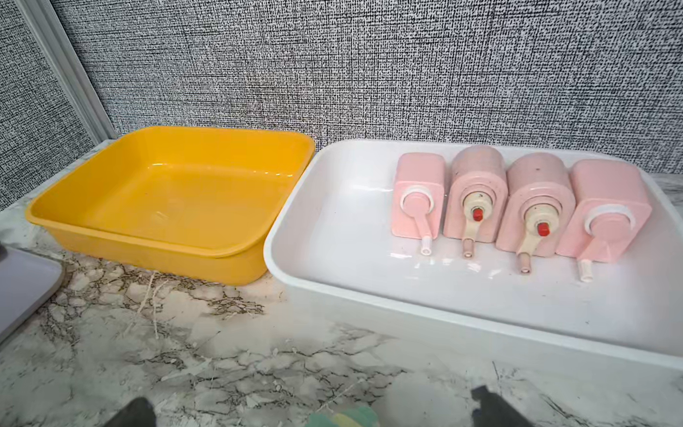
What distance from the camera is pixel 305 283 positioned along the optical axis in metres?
0.288

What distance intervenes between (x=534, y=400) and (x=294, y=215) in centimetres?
27.4

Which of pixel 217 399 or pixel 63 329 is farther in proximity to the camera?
pixel 63 329

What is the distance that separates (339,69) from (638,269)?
0.454m

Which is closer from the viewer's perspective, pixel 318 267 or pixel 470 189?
pixel 470 189

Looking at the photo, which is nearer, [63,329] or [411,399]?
[411,399]

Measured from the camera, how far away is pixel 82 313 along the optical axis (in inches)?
14.30

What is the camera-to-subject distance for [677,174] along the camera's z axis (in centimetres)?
47.9

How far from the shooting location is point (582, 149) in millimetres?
523

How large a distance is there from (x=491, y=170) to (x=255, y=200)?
1.061 feet

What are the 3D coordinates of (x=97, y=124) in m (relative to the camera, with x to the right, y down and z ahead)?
(-0.572, -0.192, 0.728)

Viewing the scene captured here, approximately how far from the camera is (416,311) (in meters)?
0.266

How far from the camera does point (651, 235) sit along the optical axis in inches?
13.23

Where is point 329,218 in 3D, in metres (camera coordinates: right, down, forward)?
(-0.019, 0.007, 0.447)

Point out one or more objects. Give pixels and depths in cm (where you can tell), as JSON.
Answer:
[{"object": "white plastic box", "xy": [515, 340], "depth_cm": 25.1}, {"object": "yellow plastic box", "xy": [139, 243]}]

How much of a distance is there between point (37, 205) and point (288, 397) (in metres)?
0.433

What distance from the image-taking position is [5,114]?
574 millimetres

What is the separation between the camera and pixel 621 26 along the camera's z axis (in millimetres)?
442
